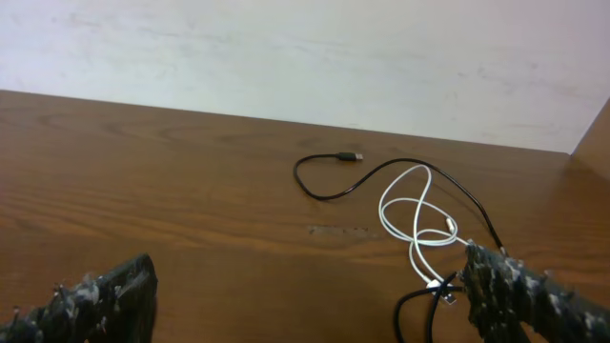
The point at x=545, y=91 appears at a camera distance of 54.1 cm.
Measured point to point, the point at x=22, y=51 and the point at x=221, y=90 are 36.2 cm apart.
The point at x=441, y=151 appears at a camera distance of 56.2 cm.
For the point at x=530, y=289 versus the point at x=577, y=145, the deeper object is the point at x=577, y=145.
From where the picture was taken, the point at x=462, y=63 is about 52.4 cm away.
